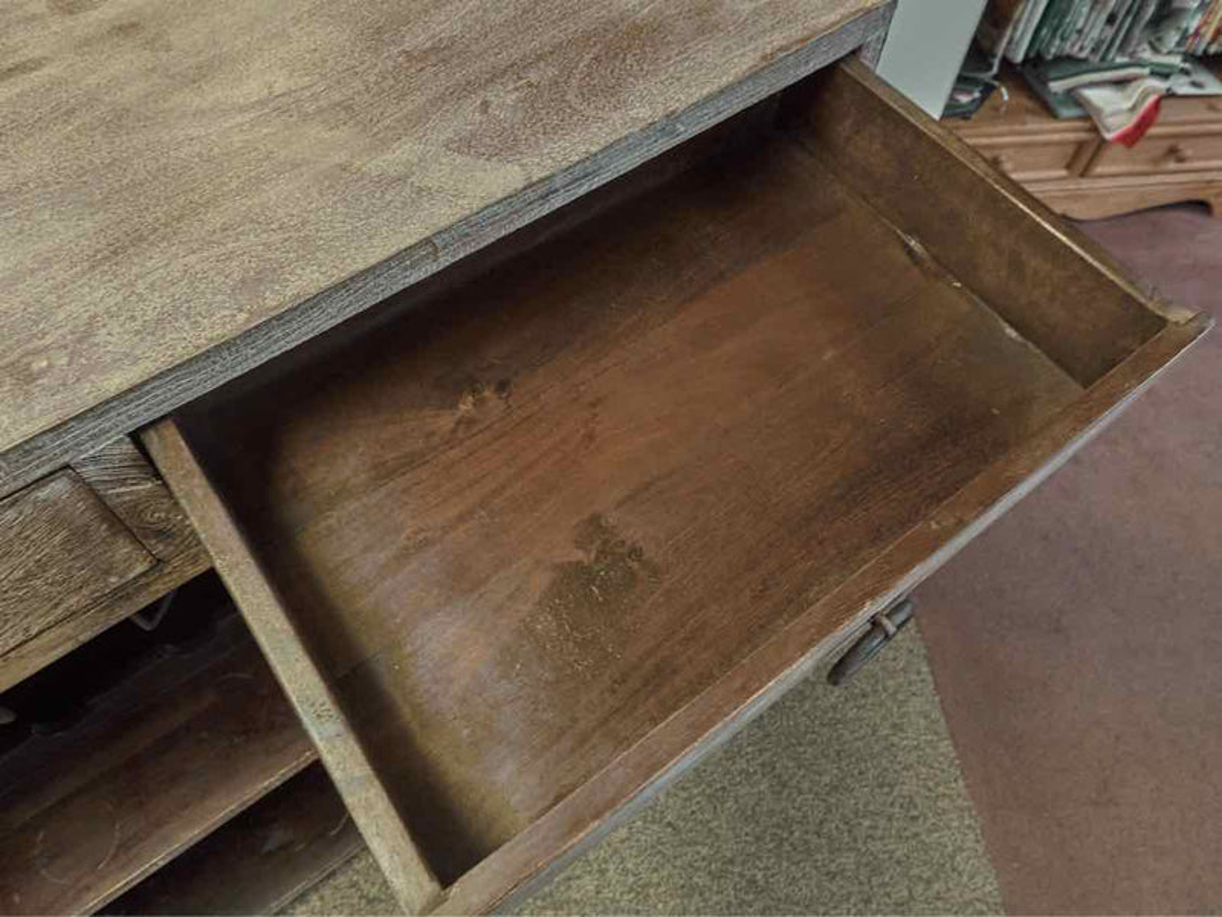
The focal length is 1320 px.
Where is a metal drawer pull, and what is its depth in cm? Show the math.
Position in the image: (872, 641)
Endpoints: (831, 682), (912, 601)
Apparent size = √((912 − 831)² + (682 − 601)²) = 115 px
True size ≈ 6.0 cm
Depth = focal length × true size / apparent size = 1320 × 6.0 / 115 = 68.9 cm
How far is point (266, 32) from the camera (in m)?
0.536
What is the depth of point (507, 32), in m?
0.538
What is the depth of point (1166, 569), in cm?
94.7
